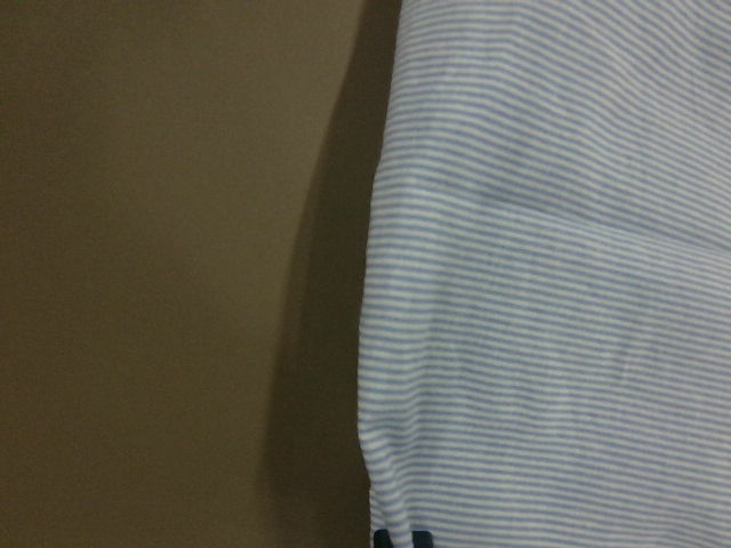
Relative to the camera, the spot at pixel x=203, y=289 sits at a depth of 6 inches.
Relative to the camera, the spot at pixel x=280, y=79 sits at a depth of 6 inches.
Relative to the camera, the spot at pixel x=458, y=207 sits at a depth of 6 inches.
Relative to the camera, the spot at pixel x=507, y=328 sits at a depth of 7 inches.
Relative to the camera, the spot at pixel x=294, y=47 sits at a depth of 6 inches.
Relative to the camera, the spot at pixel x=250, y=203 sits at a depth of 6 inches.
